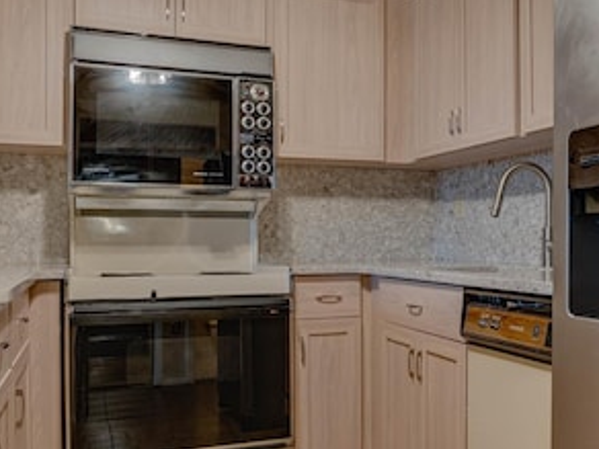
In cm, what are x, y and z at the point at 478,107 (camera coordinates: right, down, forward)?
(68, -44, 251)

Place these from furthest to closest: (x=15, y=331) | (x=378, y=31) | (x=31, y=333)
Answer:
(x=378, y=31) → (x=31, y=333) → (x=15, y=331)

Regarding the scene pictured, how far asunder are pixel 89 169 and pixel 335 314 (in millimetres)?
1081

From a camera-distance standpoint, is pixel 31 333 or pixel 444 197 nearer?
pixel 31 333

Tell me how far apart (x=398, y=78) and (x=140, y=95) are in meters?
1.16

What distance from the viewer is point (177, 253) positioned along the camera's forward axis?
296cm

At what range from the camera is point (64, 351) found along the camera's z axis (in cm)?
258

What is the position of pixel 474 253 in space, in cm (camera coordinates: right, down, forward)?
(82, 13, 310)

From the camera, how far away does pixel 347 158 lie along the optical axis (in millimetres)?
3121

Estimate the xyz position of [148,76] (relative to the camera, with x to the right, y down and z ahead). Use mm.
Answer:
(-563, -567, 2754)

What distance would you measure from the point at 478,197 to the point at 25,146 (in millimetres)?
1904

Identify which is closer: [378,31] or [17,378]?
[17,378]

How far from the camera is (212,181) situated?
278cm

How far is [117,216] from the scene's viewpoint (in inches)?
114

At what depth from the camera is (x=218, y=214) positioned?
3.01 metres

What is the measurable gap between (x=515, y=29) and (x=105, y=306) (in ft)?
5.66

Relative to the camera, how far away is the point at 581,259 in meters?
1.16

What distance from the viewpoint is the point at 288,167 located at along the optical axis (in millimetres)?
3377

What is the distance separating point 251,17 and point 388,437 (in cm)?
184

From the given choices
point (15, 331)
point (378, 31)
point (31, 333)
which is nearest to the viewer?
point (15, 331)

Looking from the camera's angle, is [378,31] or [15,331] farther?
[378,31]

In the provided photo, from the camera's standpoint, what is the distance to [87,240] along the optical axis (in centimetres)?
286

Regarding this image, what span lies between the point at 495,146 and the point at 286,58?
103 centimetres
